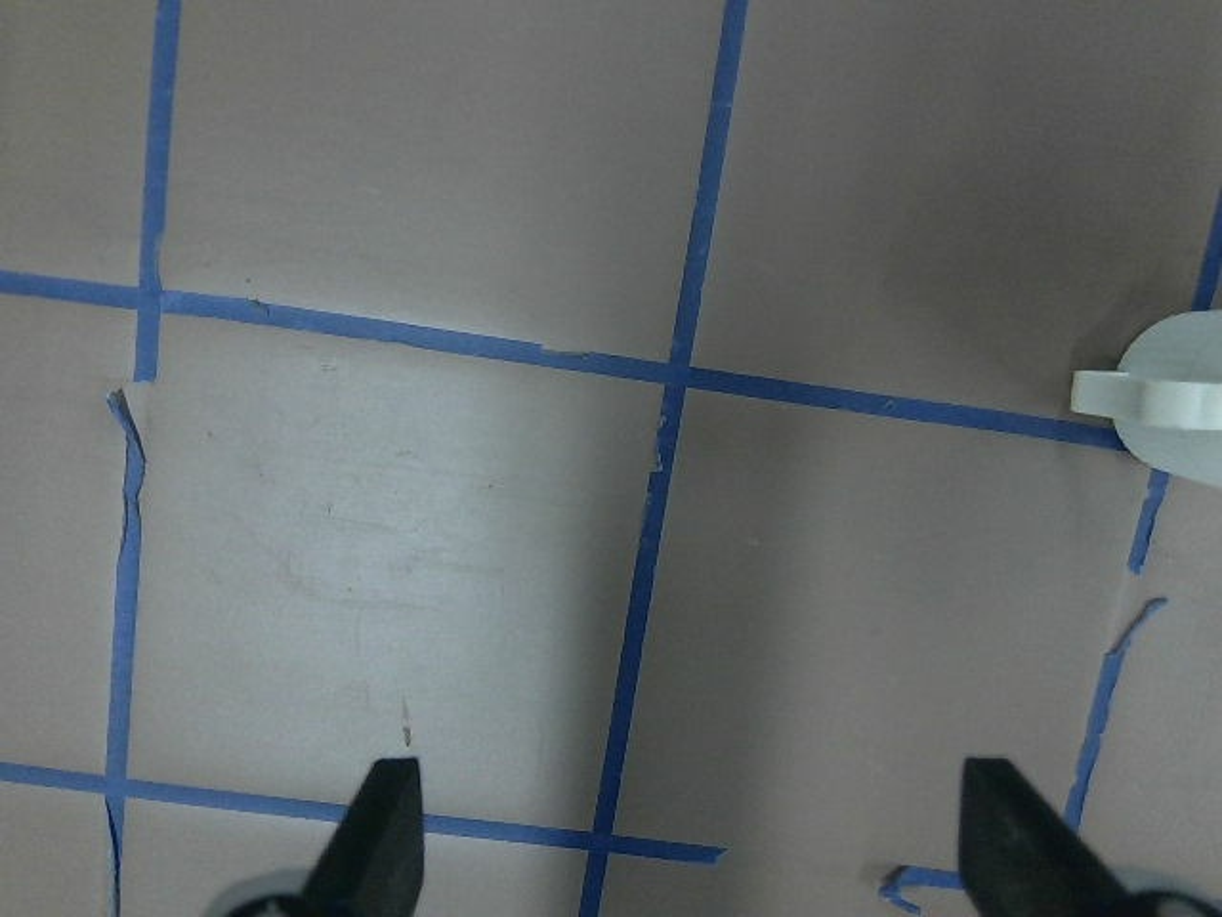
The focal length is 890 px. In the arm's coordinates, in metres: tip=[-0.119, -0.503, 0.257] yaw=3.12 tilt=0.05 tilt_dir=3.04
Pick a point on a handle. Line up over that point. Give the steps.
Handle: pixel (1152, 402)
Spot straight below the gripper: (618, 518)
Error right in the image ≈ 0.208 m
Error up in the image ≈ 0.055 m
Image right, in the arm's axes = (cos(yaw), sin(yaw)) = (cos(3.12), sin(3.12)) = (-1.000, 0.022)
Image up, in the arm's axes = (-sin(yaw), cos(yaw)) = (-0.022, -1.000)
Move = error right × image right + error up × image up = 0.208 × (-1.000, 0.022) + 0.055 × (-0.022, -1.000) = (-0.209, -0.050) m
New position = tip + move = (-0.119, -0.503) + (-0.209, -0.050) = (-0.328, -0.553) m
Distance to move = √((-0.209)² + (-0.050)²) = 0.215 m
Lined up before the move (within 0.02 m)? 0.215 ≥ 0.02, so no
